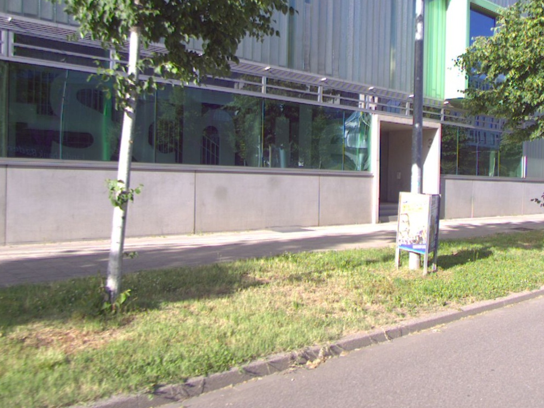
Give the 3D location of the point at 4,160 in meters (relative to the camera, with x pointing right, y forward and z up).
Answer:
(-4.57, 9.32, 0.72)

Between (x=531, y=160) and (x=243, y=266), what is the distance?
693 inches

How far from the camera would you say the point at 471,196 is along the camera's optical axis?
18.7 m

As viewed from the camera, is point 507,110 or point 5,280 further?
point 507,110

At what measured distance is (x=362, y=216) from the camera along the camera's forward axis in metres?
15.2

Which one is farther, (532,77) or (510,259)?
(532,77)

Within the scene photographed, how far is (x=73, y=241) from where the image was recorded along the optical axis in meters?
9.72

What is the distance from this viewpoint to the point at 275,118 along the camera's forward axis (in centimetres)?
1786

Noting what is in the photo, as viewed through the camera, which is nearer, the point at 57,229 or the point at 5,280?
the point at 5,280

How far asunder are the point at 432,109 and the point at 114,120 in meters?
10.4

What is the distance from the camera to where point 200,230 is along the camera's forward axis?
11.8 metres

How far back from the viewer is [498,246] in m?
11.2

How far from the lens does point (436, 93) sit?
1719 cm

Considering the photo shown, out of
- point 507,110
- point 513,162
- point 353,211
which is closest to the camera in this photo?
point 507,110

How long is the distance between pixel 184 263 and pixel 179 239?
8.39 feet

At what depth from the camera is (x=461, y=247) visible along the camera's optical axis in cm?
1085

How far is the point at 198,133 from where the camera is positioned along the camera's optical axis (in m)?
63.9

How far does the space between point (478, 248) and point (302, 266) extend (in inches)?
178

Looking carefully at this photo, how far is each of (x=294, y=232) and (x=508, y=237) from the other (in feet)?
16.7

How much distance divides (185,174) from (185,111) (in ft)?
173

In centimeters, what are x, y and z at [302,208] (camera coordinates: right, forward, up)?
(78, 1374, -10)

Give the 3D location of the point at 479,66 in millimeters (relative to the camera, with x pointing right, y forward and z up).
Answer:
(4792, 12299, 3053)

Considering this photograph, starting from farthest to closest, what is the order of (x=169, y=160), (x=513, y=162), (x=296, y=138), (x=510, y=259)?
(x=513, y=162)
(x=296, y=138)
(x=169, y=160)
(x=510, y=259)
